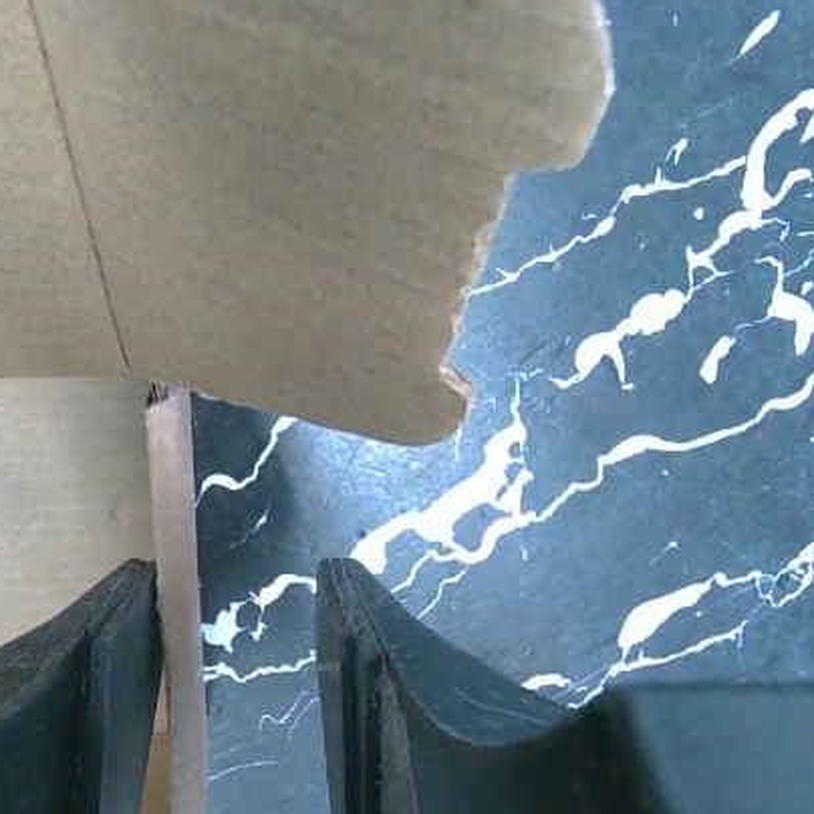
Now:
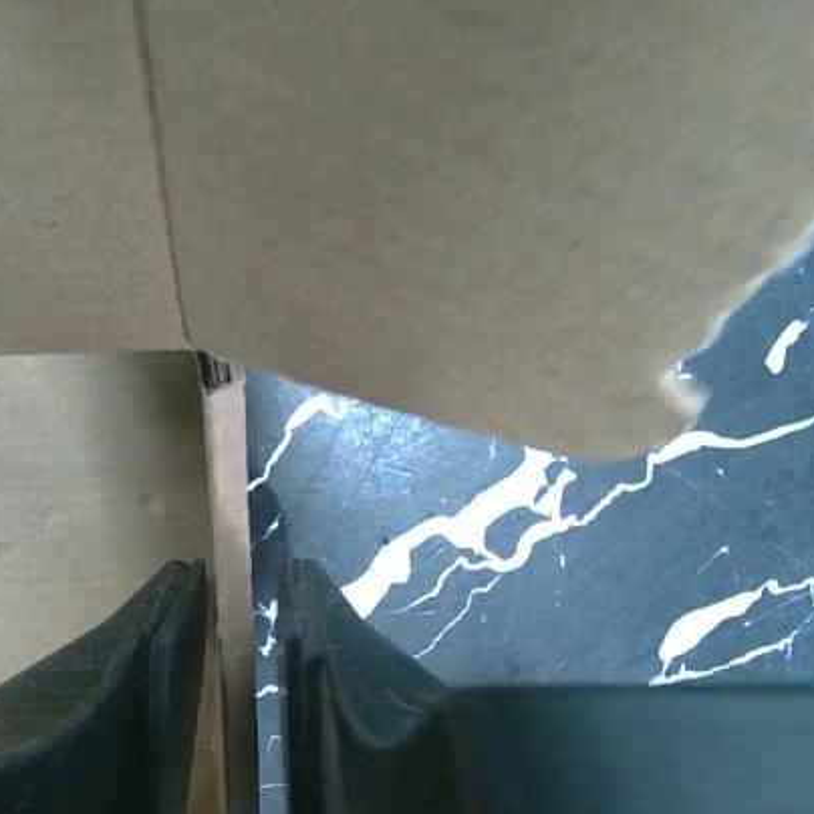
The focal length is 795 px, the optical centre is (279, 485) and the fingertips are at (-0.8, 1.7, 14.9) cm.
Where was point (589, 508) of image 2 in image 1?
[546, 505]
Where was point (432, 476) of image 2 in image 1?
[403, 476]
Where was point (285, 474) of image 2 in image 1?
[272, 474]
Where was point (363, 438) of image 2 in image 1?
[340, 441]
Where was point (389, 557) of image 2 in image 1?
[366, 549]
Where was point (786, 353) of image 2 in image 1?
[718, 365]
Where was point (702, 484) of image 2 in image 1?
[649, 484]
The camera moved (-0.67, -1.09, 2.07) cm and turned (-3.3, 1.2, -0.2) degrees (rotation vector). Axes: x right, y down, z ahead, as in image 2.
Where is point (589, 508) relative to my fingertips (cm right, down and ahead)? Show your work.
In image 1: (546, 505)
Lens distortion: small
Without the rotation = (546, 505) rotated by (3.3, -1.2, 0.2) degrees = (528, 460)
Disparity in x = 528 - 589 = -61 px
Pixels from centre = 528 - 279 = 249 px
Depth = (focal length * move right - pixels from centre * move ahead) / disparity = (795 * (-0.67) - 249 * 2.07) / (-61) = (-532.65 - 515.43) / (-61) = -1048.08 / (-61) = 17.2 cm
Right of the camera = (x - centre x) * depth / focal length = (589 - 279) * 17.2 / 795 = 6.7 cm
Down from the camera = (y - centre y) * depth / focal length = (508 - 485) * 17.2 / 795 = 0.5 cm
Offset = (right, down, depth) - fingertips = (6.7, 0.5, 17.2) - (-0.8, 1.7, 14.9) = (7.5, -1.2, 2.3) cm
Between the fingers? no
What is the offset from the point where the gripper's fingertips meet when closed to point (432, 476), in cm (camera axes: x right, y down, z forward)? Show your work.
In image 1: (403, 476)
Lens distortion: small
Without the rotation = (403, 476) rotated by (3.3, -1.2, 0.2) degrees = (386, 431)
Disparity in x = 386 - 432 = -46 px
Pixels from centre = 386 - 279 = 107 px
Depth = (focal length * move right - pixels from centre * move ahead) / disparity = (795 * (-0.67) - 107 * 2.07) / (-46) = (-532.65 - 221.49) / (-46) = -754.14 / (-46) = 16.4 cm
Right of the camera = (x - centre x) * depth / focal length = (432 - 279) * 16.4 / 795 = 3.2 cm
Down from the camera = (y - centre y) * depth / focal length = (476 - 485) * 16.4 / 795 = -0.2 cm
Offset = (right, down, depth) - fingertips = (3.2, -0.2, 16.4) - (-0.8, 1.7, 14.9) = (4.0, -1.9, 1.5) cm
Between the fingers? no
